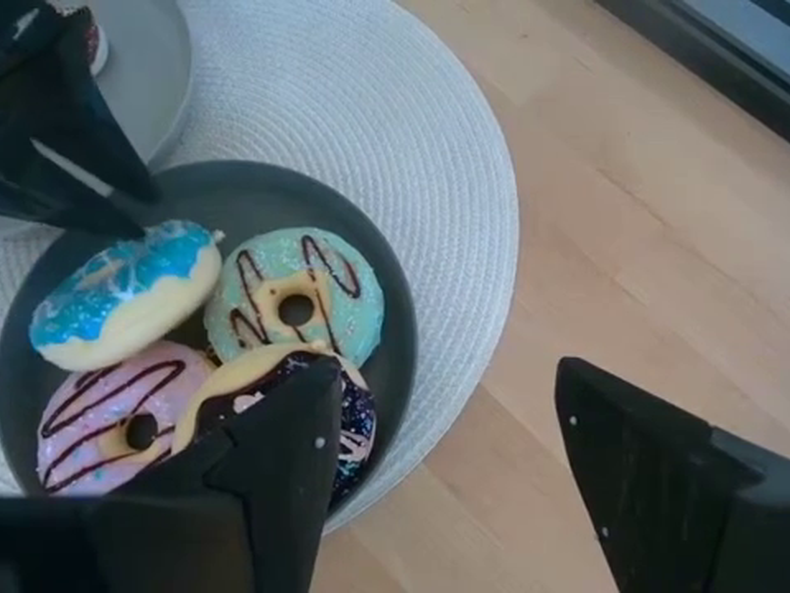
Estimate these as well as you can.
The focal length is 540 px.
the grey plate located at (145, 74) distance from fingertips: 30.7 centimeters
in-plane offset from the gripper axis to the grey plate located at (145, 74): left 16.9 centimeters; up 7.0 centimeters
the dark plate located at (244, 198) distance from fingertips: 21.5 centimeters
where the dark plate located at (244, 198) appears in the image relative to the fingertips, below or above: above
